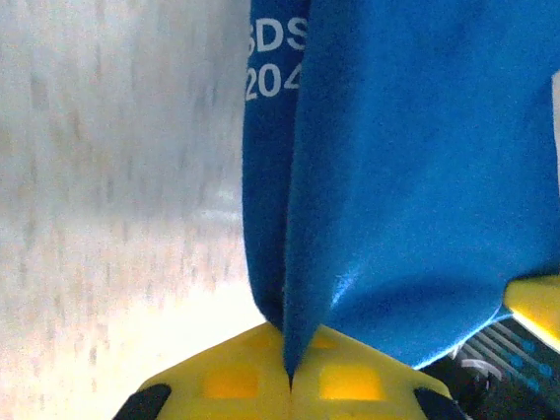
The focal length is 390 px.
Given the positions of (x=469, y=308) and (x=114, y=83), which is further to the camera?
(x=469, y=308)

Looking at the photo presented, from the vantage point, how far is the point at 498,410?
0.39 m

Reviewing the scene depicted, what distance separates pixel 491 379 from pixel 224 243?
1.403 ft

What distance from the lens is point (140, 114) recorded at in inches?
3.74

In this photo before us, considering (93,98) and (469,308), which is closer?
(93,98)

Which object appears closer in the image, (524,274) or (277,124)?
(277,124)

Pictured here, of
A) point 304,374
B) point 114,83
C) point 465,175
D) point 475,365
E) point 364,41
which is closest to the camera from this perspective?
point 304,374

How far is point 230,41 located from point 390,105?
6.4cm

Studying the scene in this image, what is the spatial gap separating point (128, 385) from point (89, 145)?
10.1 cm

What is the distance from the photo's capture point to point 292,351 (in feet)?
0.24

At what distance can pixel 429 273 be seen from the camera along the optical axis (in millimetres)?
185

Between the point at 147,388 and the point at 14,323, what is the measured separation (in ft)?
0.21

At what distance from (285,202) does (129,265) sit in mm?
54

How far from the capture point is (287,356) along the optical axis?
0.07 meters

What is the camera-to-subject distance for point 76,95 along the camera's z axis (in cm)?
8.4

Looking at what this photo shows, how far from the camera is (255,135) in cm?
9.9

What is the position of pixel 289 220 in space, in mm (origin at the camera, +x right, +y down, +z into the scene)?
(2, 3, 97)

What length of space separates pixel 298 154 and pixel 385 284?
3.70 inches

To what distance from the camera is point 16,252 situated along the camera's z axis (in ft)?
0.31

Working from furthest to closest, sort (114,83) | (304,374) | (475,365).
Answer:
(475,365)
(114,83)
(304,374)

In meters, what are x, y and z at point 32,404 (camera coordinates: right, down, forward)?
(-0.078, 0.061, 0.122)

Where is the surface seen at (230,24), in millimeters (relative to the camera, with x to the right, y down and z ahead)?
(-13, -48, 97)

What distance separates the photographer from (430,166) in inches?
6.64
